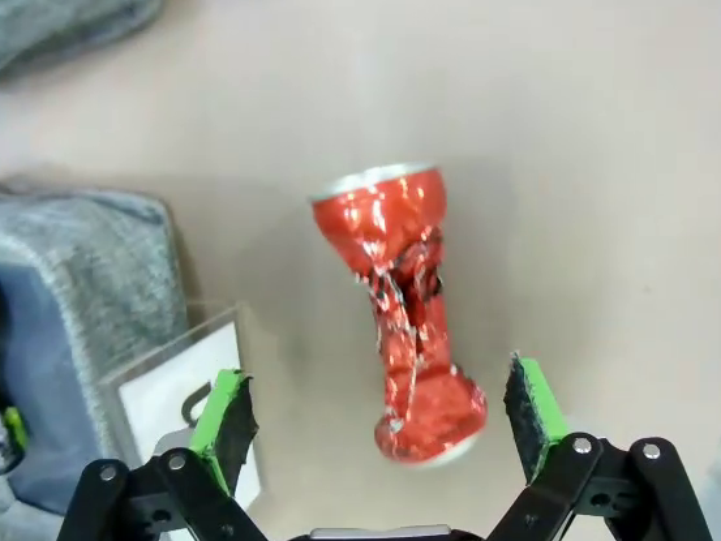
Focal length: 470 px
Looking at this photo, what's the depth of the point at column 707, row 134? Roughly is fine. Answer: 7 inches
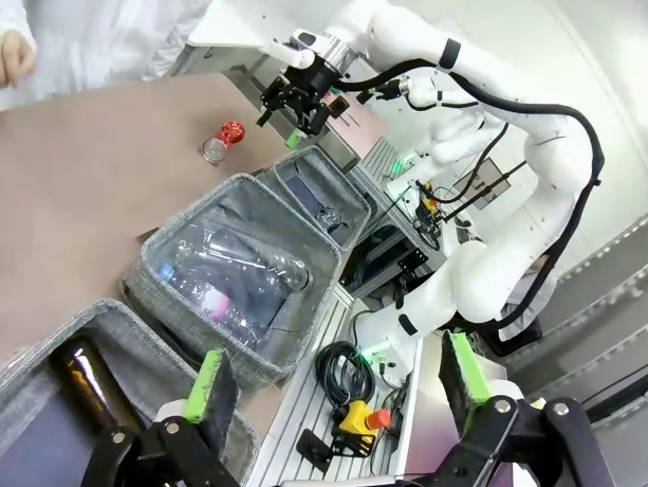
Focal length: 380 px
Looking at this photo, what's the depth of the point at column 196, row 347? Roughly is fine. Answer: 16 inches
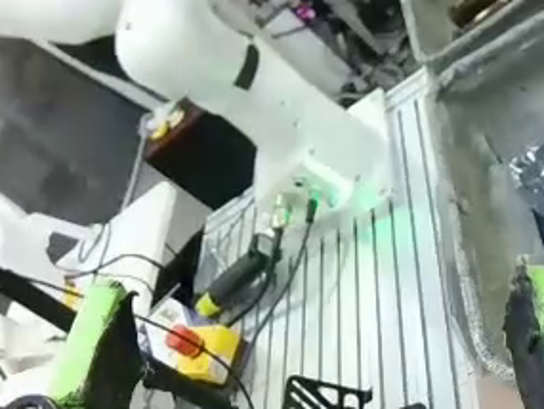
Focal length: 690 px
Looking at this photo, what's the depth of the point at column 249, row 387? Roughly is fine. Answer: 35 inches
